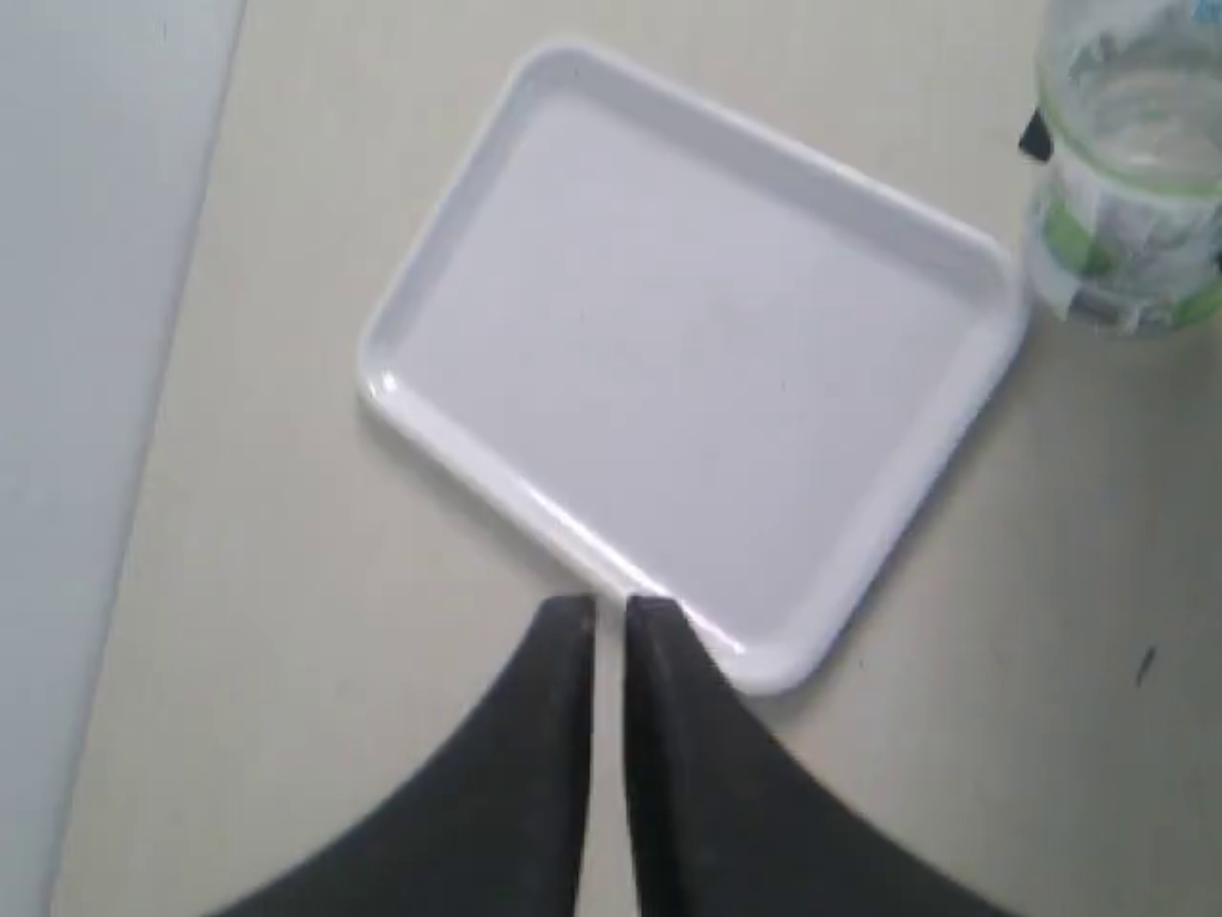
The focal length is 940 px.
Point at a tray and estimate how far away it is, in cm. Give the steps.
Position in the image: (686, 344)
Endpoints: (441, 198), (923, 500)
Size in pixels = sqrt((923 - 441)^2 + (500 - 198)^2) = 569 px
Actual size ≈ 26.0 cm
Depth = focal length * actual size / size in pixels = 940 * 26.0 / 569 = 43.0 cm
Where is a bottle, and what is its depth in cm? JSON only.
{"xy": [1133, 180], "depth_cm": 23.5}
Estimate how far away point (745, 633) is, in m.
0.373
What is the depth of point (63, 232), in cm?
44.9
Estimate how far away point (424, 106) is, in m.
0.477
